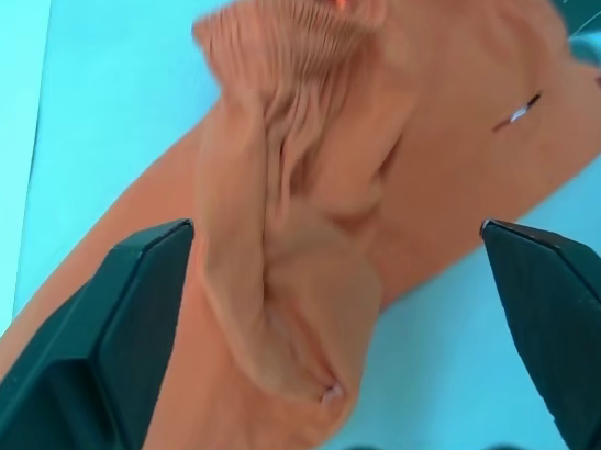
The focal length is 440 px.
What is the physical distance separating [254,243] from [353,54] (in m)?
0.096

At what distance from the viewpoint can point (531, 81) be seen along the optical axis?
0.747 ft

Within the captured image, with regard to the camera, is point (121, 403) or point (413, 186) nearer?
point (121, 403)

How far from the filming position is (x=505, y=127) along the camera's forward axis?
221 millimetres

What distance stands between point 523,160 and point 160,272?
0.655ft

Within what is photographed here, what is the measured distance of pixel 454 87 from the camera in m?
0.219

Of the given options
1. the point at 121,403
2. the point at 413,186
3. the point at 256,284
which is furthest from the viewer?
the point at 413,186

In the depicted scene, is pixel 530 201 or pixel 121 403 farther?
pixel 530 201

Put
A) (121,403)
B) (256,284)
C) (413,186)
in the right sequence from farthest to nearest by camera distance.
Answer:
(413,186)
(256,284)
(121,403)

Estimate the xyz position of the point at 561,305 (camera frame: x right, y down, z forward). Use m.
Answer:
(0.046, 0.014, 0.076)

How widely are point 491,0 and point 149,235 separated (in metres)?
0.234

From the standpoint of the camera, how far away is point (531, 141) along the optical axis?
8.73 inches

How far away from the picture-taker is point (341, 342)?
165mm

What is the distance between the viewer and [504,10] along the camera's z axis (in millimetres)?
232

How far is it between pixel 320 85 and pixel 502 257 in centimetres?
10.6

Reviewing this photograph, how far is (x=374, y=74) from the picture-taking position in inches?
7.59

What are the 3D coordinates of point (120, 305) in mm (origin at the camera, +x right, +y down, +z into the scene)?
(-28, 13, 68)

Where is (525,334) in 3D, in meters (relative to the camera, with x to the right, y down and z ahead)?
(0.046, 0.022, 0.089)

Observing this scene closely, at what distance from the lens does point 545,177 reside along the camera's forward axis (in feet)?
0.717

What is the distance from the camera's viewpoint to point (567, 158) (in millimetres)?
223

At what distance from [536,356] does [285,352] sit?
3.61 inches
